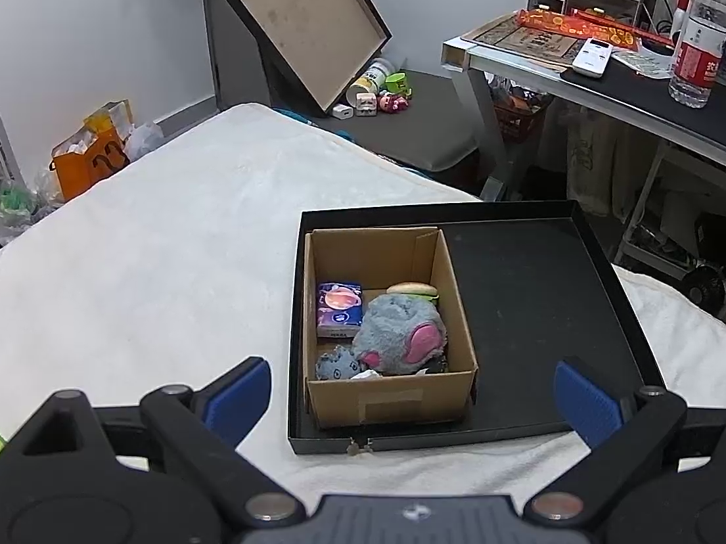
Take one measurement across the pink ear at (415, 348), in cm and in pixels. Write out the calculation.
Real size ≈ 4.8 cm
Edges: (404, 361), (437, 327)
Apparent size = √((437 - 404)² + (361 - 327)²) = 47 px
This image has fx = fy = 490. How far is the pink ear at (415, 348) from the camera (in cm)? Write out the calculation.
Depth = focal length × real size / apparent size = 490 × 4.8 / 47 = 50.0 cm
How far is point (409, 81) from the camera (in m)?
1.218
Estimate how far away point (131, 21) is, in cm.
142.3
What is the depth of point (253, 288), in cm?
61.2
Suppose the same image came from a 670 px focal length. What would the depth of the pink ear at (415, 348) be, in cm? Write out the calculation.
Depth = focal length × real size / apparent size = 670 × 4.8 / 47 = 68.4 cm
